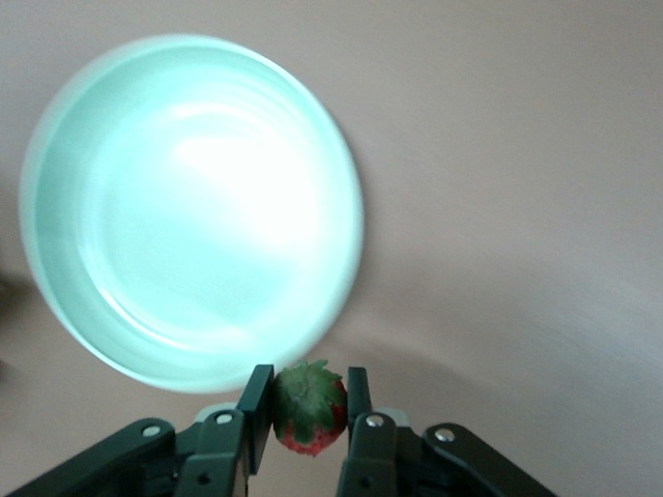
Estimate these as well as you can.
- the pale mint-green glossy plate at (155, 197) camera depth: 25 centimetres.
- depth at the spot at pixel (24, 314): 27 centimetres.
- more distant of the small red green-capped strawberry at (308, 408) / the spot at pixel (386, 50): The spot at pixel (386, 50).
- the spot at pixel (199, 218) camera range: 25 centimetres.
